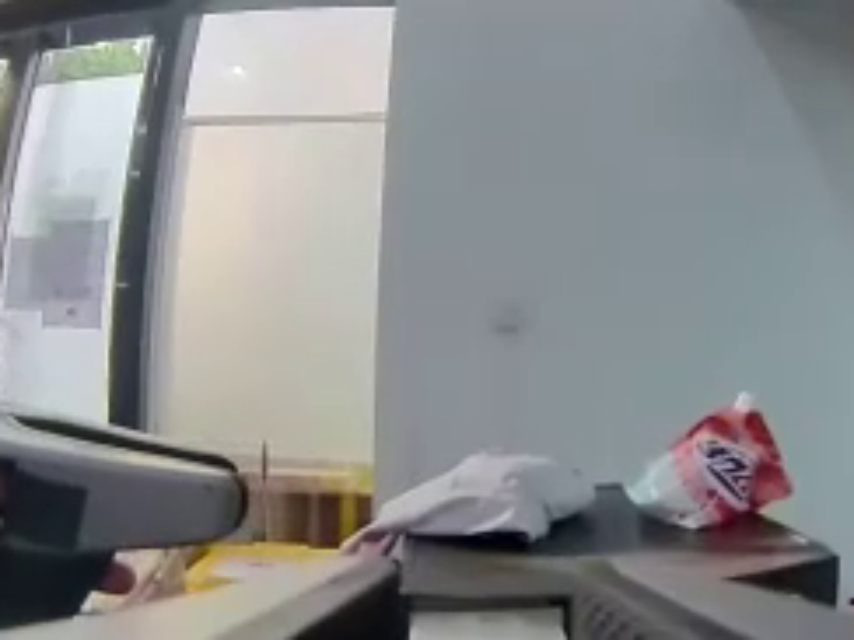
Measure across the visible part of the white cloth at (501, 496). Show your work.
Physical size: about 34.0 cm
Edges: (388, 501), (594, 493)
Apparent size = sqrt((594 - 388)^2 + (501 - 493)^2) = 206 px
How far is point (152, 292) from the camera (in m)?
1.736
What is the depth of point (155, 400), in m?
1.715
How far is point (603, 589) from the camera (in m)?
0.094
